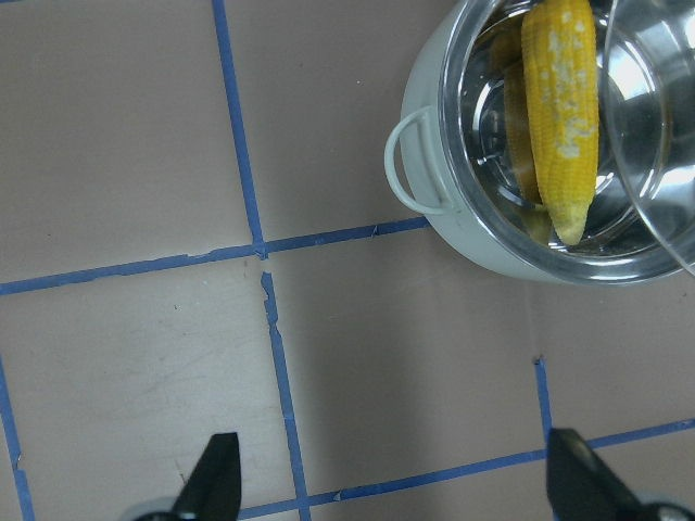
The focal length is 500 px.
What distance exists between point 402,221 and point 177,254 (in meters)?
0.200

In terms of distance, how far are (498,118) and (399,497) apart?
35.3 cm

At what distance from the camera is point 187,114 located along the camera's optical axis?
16.93 inches

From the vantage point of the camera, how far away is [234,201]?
439 millimetres

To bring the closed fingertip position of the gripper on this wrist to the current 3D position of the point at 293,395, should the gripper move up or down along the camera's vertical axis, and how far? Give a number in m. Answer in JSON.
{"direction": "down", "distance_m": 0.063}

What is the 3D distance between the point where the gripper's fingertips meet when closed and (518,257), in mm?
201

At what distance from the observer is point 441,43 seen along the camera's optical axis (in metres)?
0.326

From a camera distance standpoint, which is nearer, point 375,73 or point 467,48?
point 467,48

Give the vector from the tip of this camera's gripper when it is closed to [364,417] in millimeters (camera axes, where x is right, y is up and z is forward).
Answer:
(0, -85, 303)

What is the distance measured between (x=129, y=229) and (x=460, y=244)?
27.8cm

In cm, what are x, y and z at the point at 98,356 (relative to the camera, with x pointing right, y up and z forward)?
(-21.9, -8.2, 43.8)

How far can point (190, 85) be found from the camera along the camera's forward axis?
1.406 feet

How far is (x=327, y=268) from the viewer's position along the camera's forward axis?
1.477 feet

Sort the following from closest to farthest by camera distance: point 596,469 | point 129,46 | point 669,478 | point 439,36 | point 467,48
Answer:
point 596,469
point 467,48
point 439,36
point 129,46
point 669,478

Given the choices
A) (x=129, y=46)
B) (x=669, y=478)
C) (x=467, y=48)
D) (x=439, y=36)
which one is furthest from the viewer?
(x=669, y=478)

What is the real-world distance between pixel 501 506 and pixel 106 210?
452 millimetres

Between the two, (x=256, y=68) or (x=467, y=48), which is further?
(x=256, y=68)

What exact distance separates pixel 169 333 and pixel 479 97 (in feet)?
1.089

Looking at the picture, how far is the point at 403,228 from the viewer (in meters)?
0.453

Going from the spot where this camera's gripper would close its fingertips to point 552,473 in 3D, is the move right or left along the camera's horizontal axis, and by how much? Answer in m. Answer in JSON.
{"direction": "right", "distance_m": 0.044}

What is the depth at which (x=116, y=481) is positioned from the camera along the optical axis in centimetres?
44.7

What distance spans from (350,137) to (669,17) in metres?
0.257

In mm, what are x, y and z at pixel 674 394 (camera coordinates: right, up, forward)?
(316, -129, 489)

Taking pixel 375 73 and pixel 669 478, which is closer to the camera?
pixel 375 73

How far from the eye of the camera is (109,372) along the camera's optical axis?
1.442 ft

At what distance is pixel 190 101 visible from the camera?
0.430 metres

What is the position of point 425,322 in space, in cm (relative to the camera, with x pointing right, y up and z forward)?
(6.9, -5.5, 46.2)
